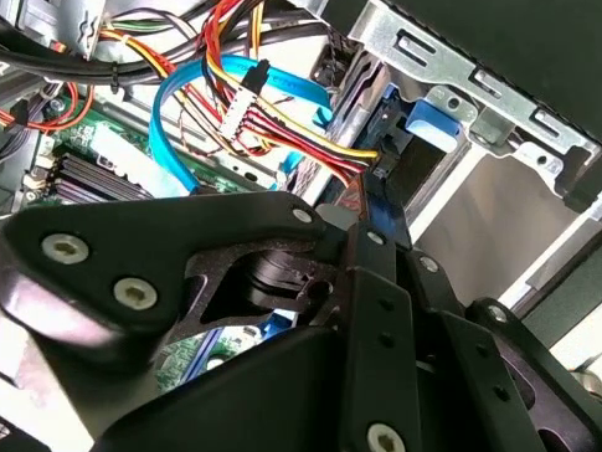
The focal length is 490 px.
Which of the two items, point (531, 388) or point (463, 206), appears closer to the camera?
point (531, 388)

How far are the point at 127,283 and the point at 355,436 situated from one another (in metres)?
0.039

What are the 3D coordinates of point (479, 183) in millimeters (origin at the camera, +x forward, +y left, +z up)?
(286, -106, 25)

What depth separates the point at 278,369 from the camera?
0.078 metres

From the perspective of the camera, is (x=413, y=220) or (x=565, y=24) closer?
(x=565, y=24)

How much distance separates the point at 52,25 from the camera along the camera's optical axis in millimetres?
247

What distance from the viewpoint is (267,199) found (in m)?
0.113

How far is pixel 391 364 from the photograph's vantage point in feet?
0.258

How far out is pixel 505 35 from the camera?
0.124 meters

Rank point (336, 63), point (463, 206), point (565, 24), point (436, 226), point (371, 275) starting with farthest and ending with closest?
point (436, 226)
point (463, 206)
point (336, 63)
point (565, 24)
point (371, 275)

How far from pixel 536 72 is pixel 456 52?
0.022 meters

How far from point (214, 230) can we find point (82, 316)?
3.2 centimetres

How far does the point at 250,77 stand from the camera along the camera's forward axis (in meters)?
0.145

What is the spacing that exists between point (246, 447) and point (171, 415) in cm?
1.0

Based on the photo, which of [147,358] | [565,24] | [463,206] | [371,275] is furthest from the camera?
[463,206]

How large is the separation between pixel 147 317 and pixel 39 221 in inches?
0.92

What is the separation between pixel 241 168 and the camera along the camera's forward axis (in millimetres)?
334

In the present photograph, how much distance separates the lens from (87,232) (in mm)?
79

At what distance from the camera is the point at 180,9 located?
29.1cm

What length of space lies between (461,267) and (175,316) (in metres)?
0.214

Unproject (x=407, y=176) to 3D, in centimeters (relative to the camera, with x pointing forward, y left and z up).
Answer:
(16.8, -3.7, 1.7)

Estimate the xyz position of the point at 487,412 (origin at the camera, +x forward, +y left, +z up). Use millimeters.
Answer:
(76, -30, -30)

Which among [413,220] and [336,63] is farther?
[336,63]
